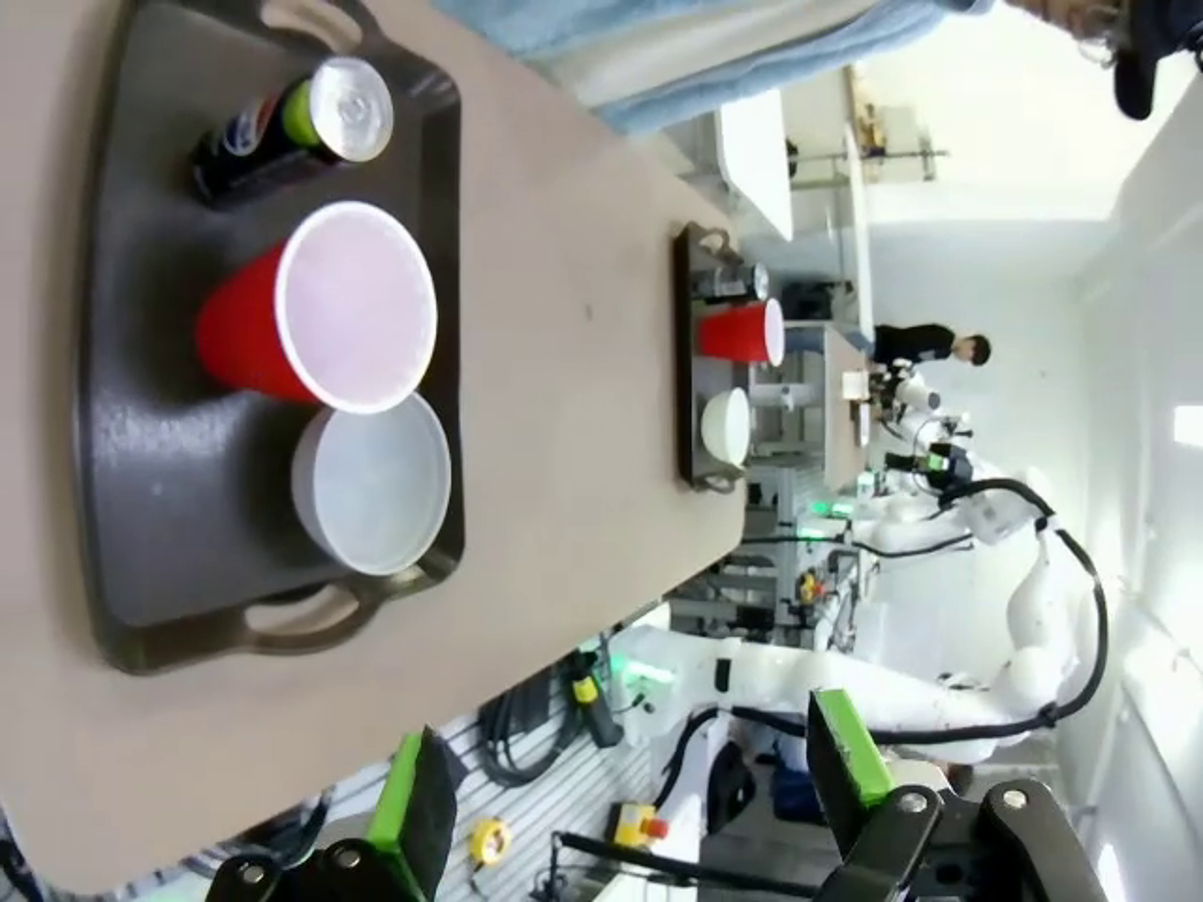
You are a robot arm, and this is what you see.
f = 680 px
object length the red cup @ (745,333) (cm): 12.5
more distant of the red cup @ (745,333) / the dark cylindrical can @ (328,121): red cup
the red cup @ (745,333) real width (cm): 7.9
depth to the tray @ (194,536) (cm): 33.2
